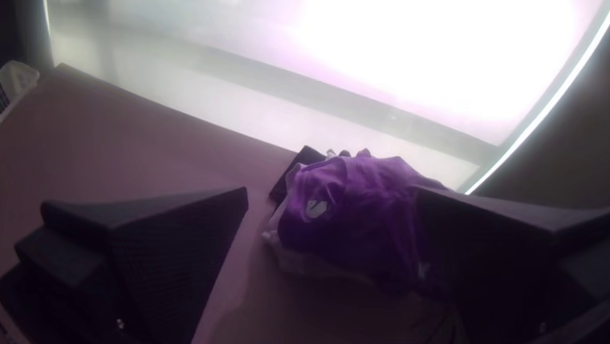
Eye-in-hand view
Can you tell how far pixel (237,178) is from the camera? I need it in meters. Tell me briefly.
Its depth is about 0.591 metres.
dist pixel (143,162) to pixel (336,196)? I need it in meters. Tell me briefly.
0.442 metres or so.
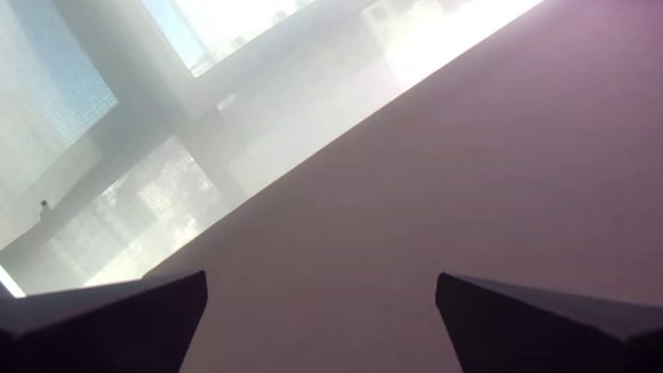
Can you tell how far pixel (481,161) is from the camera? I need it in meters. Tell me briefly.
Its depth is about 0.288 metres.
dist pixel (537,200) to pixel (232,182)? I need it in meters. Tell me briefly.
0.537 metres or so.
